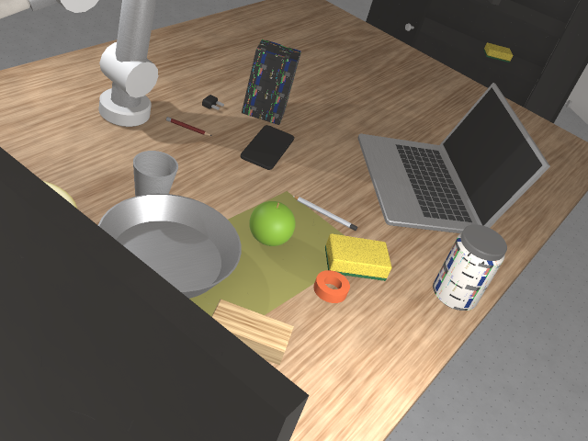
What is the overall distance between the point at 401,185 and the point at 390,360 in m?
0.496

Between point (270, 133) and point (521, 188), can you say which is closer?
point (521, 188)

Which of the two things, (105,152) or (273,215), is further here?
(105,152)

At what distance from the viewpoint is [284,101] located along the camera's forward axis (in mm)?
1558

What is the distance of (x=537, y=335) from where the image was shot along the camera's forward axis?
2.234 m

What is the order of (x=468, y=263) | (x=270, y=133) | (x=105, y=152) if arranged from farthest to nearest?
1. (x=270, y=133)
2. (x=105, y=152)
3. (x=468, y=263)

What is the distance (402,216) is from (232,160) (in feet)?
1.220

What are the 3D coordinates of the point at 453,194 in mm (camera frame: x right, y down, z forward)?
(354, -58, 1534)

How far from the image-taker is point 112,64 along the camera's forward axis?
1382 mm

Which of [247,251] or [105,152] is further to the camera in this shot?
[105,152]

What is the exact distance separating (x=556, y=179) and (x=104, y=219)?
113.2 centimetres

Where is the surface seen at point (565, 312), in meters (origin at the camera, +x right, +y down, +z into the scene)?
(0.927, 0.315, 2.359)

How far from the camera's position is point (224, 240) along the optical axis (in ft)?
3.993

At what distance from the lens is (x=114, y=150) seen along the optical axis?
1.373 meters

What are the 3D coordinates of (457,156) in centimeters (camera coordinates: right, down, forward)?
(38.2, -14.9, 160.8)

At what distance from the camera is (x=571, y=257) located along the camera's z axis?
262.1cm

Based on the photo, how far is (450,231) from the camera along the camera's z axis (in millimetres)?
1437

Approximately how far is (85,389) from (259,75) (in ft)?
3.780

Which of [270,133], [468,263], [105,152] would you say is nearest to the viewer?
[468,263]

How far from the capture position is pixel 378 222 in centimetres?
140.6

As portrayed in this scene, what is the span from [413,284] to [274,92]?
0.552 m

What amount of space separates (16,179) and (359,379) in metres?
0.761

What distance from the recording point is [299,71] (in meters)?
1.831
